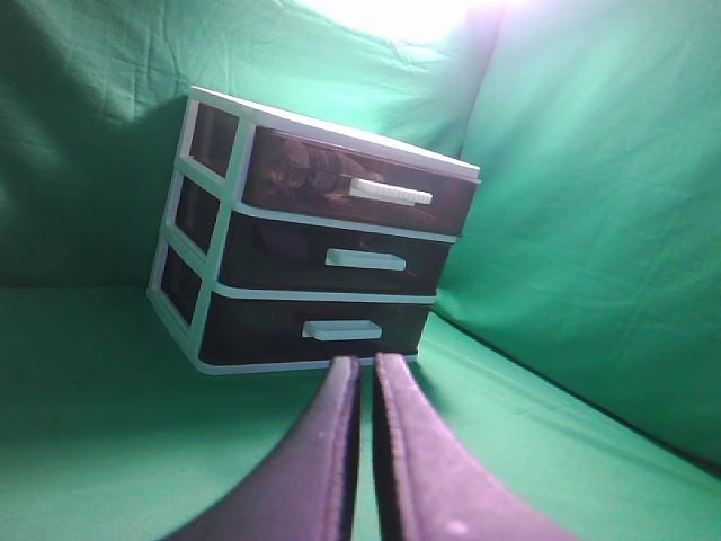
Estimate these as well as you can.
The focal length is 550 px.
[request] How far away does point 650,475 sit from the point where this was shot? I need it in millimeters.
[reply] approximately 668 mm
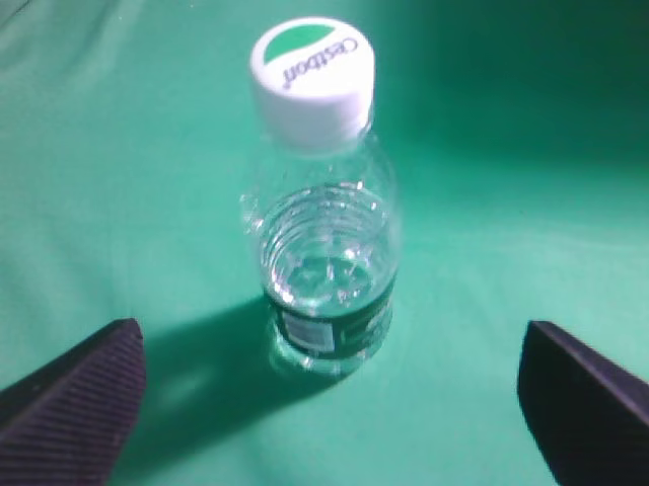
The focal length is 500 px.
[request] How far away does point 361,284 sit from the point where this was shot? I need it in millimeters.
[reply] approximately 183 mm
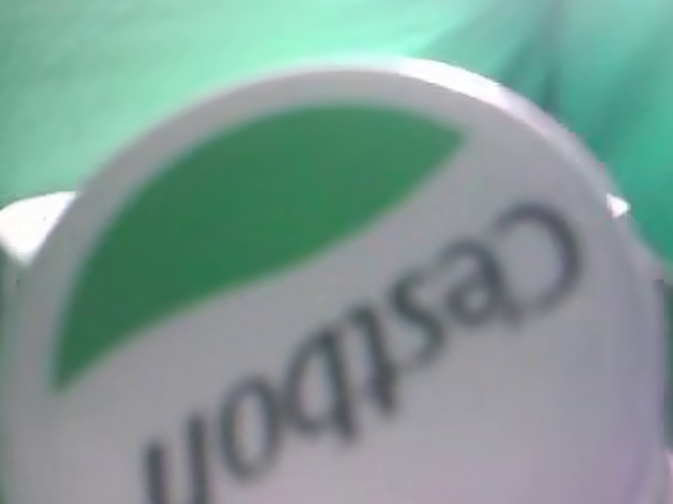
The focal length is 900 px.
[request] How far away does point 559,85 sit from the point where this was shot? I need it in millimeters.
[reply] approximately 803 mm
